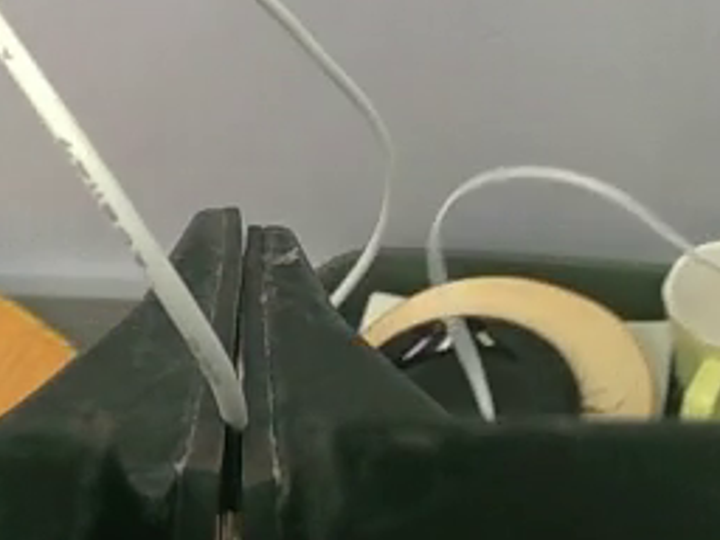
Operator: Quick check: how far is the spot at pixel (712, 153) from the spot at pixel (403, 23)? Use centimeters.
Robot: approx 21.4 cm
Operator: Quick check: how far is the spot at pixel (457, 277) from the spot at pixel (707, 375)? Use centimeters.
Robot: approx 20.4 cm
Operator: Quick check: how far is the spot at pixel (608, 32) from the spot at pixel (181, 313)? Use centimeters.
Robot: approx 60.6 cm
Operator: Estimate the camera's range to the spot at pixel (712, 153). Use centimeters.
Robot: 71.9 cm, roughly.
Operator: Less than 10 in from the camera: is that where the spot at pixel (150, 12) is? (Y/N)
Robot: N
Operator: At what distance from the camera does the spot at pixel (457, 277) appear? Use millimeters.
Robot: The spot at pixel (457, 277) sits about 783 mm away.
